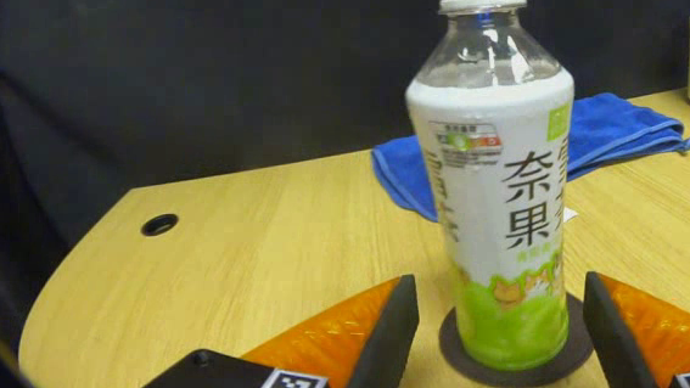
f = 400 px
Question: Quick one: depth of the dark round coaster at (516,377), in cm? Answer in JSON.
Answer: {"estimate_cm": 17.9}

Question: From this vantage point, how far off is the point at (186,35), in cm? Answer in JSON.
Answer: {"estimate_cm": 43.2}

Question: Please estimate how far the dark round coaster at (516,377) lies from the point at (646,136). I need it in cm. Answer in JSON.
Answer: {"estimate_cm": 33.0}

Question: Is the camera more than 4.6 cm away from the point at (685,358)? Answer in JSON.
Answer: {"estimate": true}

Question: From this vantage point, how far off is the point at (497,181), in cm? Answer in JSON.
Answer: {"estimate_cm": 11.5}

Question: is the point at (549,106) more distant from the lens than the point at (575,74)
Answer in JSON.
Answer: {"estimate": false}

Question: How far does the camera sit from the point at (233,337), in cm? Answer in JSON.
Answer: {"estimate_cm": 27.0}

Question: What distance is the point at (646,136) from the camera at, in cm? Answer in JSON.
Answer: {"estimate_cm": 31.9}

